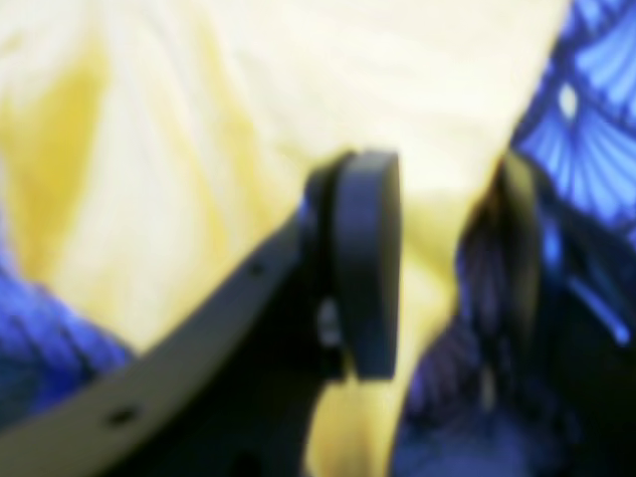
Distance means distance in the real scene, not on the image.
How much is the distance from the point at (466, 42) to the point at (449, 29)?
0.6 cm

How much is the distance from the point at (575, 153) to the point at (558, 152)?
0.4 cm

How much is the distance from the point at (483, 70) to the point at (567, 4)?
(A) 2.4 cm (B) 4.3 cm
(A) 2.4 cm

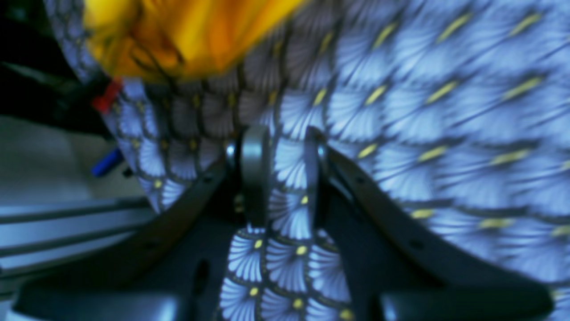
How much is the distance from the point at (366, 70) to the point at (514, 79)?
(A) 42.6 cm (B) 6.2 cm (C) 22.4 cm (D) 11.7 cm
(B) 6.2 cm

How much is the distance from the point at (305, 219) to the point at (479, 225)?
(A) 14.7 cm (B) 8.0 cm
(B) 8.0 cm

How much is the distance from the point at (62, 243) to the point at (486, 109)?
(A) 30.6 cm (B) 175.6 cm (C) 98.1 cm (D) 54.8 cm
(A) 30.6 cm

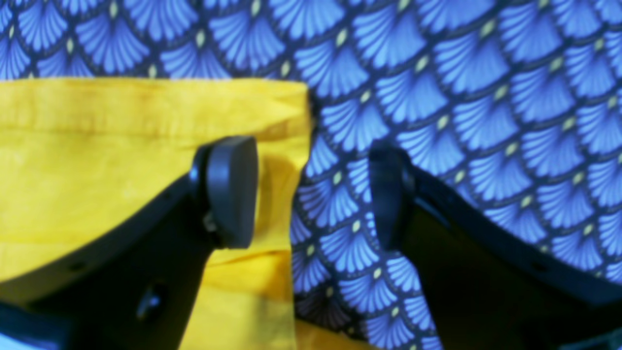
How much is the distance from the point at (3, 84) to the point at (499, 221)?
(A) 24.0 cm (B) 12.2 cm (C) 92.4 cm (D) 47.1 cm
(A) 24.0 cm

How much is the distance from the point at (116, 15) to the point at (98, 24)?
0.9 cm

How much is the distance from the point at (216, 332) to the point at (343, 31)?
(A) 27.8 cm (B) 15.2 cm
(B) 15.2 cm

